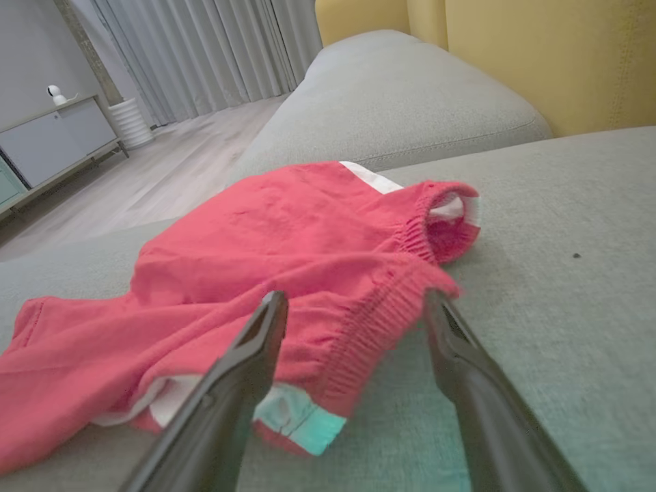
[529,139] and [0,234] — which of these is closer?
[529,139]

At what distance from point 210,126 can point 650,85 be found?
10.292ft

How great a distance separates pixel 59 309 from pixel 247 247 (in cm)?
14.6

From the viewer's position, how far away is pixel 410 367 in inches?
5.92

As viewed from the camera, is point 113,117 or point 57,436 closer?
point 57,436

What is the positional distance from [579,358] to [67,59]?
12.172 feet

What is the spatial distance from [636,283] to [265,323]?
0.183 m

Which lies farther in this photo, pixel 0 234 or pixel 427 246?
pixel 0 234

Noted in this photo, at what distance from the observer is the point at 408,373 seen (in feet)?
0.486

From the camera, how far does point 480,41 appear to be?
2.901 feet

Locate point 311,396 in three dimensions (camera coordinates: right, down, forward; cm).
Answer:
(-0.6, 5.6, 12.2)

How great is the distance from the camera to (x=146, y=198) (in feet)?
5.993

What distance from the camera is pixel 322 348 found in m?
0.133

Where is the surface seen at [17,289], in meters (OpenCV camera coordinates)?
(-0.317, 0.044, 0.352)

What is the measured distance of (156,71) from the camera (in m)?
3.567

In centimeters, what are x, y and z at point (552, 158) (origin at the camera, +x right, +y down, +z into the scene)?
(20.0, -7.8, 29.2)

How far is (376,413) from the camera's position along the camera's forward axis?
0.138 metres

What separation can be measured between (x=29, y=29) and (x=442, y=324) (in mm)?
3586

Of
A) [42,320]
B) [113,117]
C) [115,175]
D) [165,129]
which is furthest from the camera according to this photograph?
[165,129]

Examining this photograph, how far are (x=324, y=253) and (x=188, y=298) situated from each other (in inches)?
3.18

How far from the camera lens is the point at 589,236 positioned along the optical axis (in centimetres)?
19.0

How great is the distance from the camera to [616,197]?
0.708 feet

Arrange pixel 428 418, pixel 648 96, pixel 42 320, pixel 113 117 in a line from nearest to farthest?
pixel 428 418
pixel 42 320
pixel 648 96
pixel 113 117
